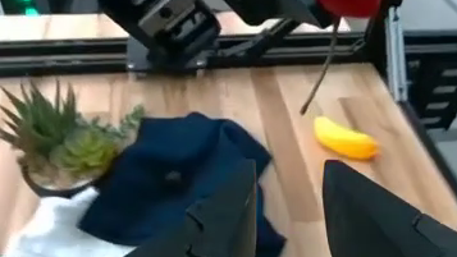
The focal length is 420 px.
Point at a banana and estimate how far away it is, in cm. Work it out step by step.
Position in the image: (342, 140)
Edges: (314, 127), (375, 153)
Apparent span = sqrt((375 - 314)^2 + (153 - 127)^2) = 66 px
Physical span: about 9.1 cm
Depth = focal length * physical span / apparent span = 420 * 9.1 / 66 = 57.9 cm
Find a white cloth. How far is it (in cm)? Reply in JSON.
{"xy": [49, 241], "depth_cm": 41.8}
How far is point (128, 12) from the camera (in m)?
0.20
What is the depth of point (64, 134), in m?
0.46
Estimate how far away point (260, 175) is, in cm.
54.4
